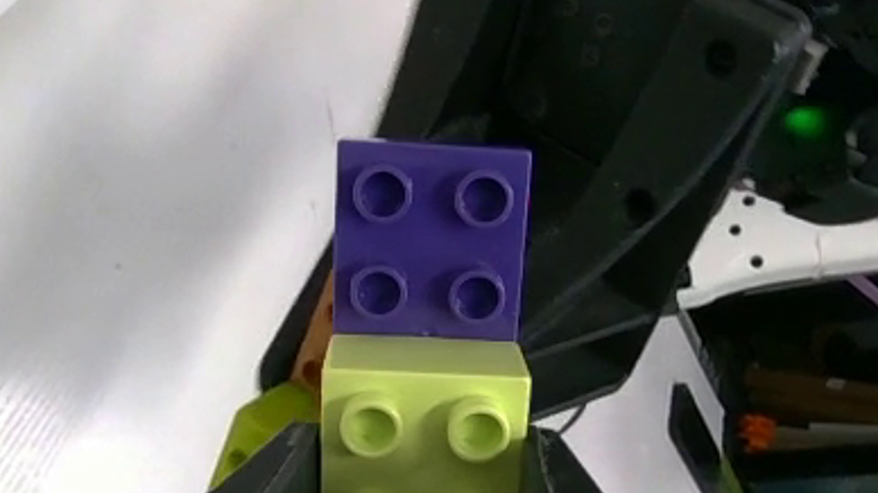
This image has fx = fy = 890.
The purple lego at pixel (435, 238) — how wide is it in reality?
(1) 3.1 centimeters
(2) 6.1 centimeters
(1) 3.1 centimeters
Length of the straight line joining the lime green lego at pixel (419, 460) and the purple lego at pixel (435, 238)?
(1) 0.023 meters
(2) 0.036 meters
(2) 0.036 meters
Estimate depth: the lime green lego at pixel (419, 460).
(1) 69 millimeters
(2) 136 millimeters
(2) 136 millimeters
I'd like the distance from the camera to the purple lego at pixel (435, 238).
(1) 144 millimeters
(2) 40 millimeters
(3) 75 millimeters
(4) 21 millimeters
(1) 144 millimeters
